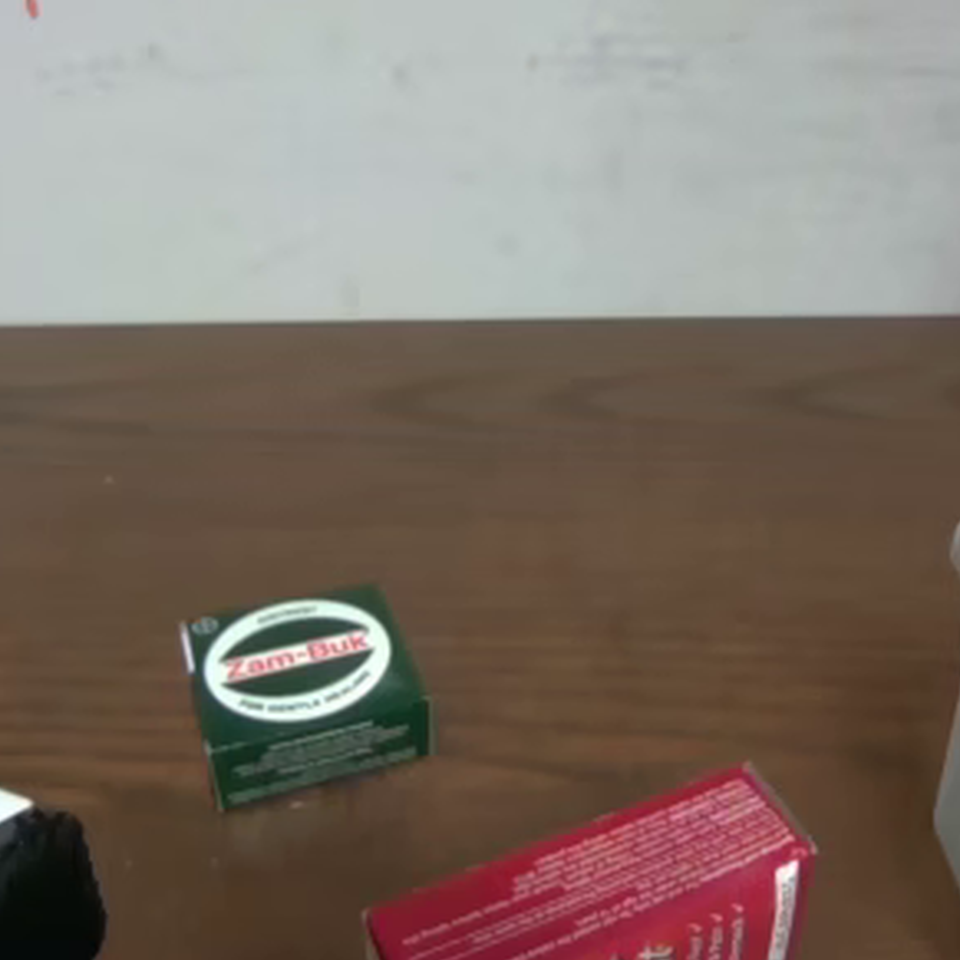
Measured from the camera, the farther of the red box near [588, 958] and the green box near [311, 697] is the green box.
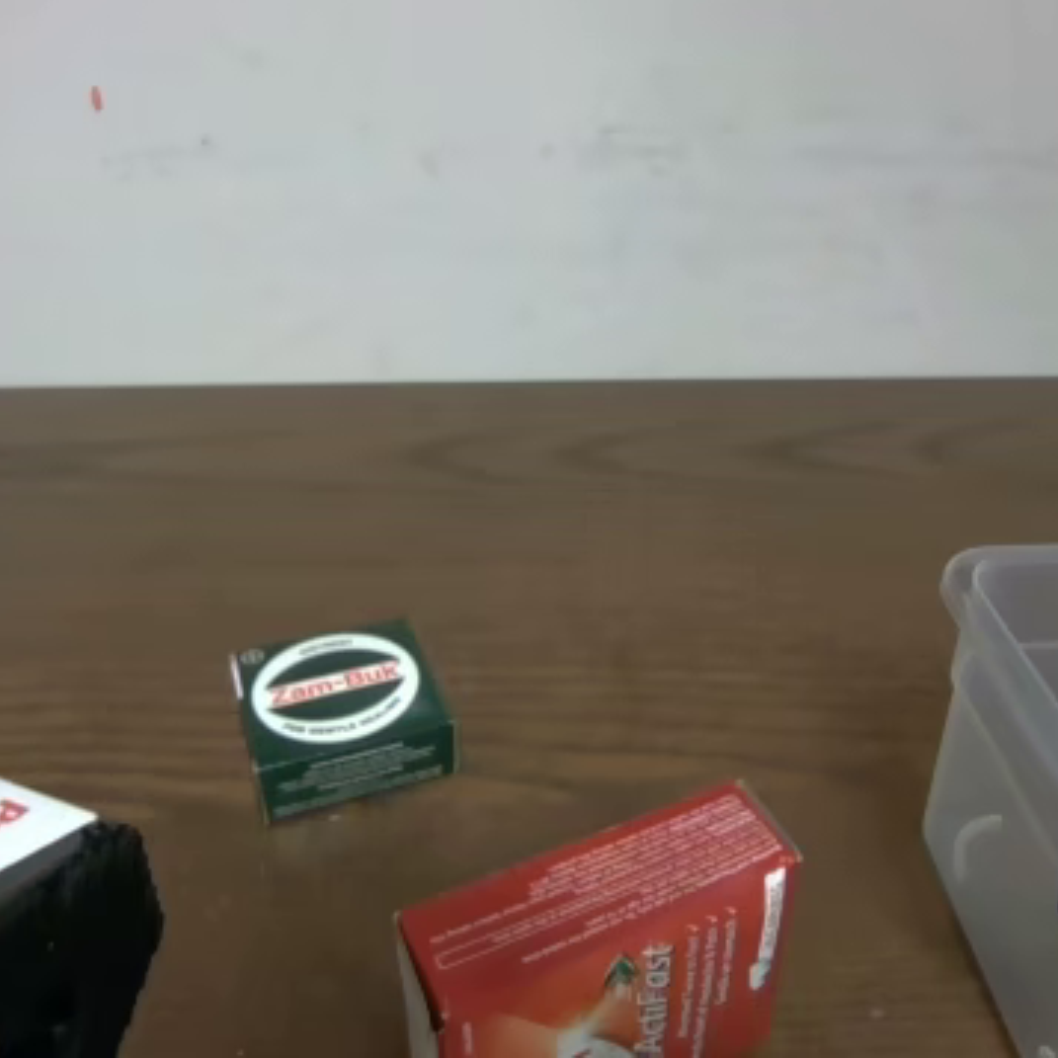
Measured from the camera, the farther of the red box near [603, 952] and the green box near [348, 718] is the green box.
